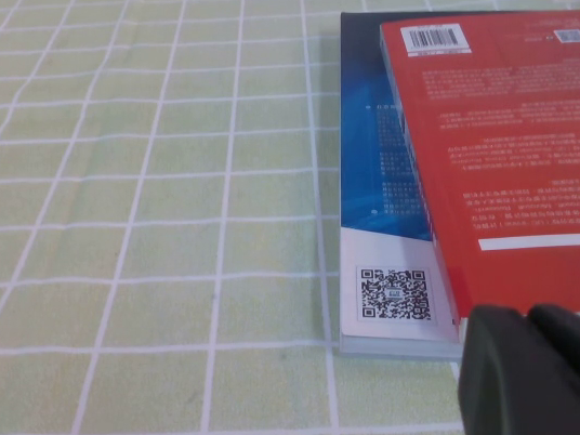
What's the as-the-crow-flies distance from the surface at (286, 315) to the red book near (508, 143)? roughly 13.4cm
What is the distance between the camera and the surface at (178, 279)? roughly 31.1cm
Give me the depth of the surface at (35, 26). roughly 53.7cm
Tell me which of the red book near (508, 143) and the surface at (489, 34) is more distant from the lens. the surface at (489, 34)
What's the 3D distance the surface at (178, 279) to the surface at (524, 145)? roughly 17.5cm
Which is closest to the camera between the surface at (524, 145) and the surface at (460, 83)? the surface at (524, 145)
Could you estimate how far the surface at (430, 20) is from the camera? roughly 42.1cm
